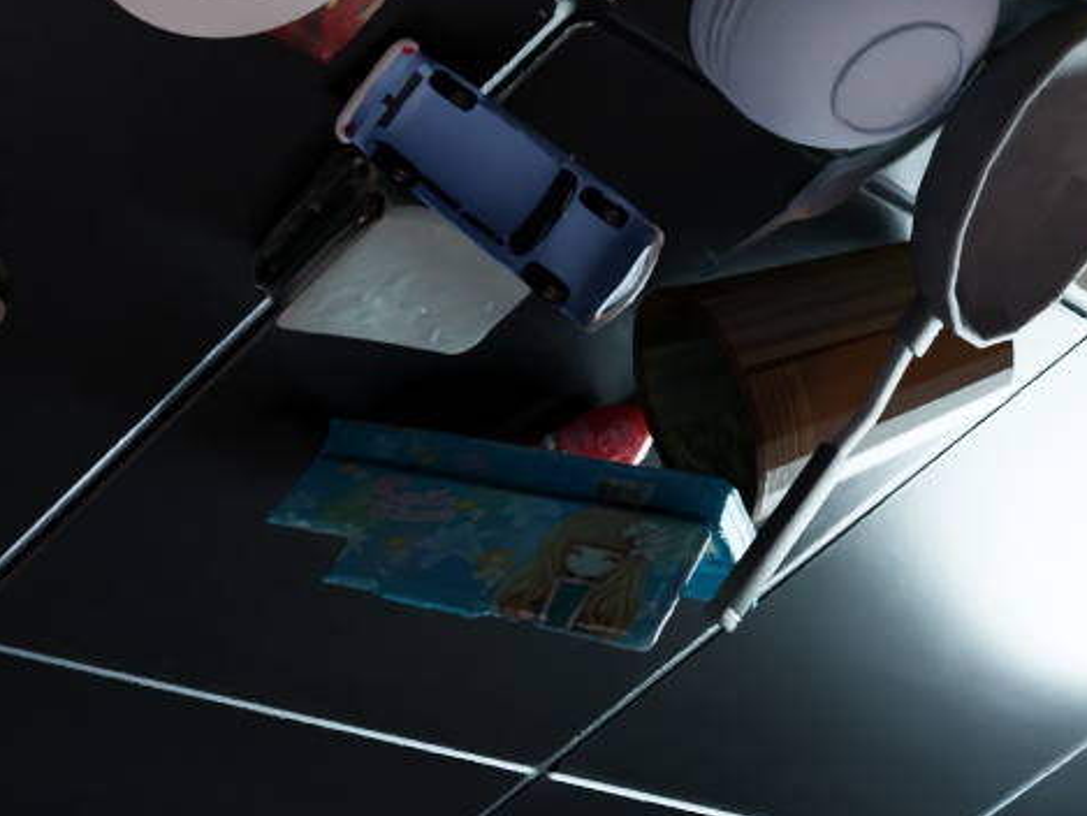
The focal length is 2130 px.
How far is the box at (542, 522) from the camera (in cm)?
106.7
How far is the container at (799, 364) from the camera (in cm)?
113.1
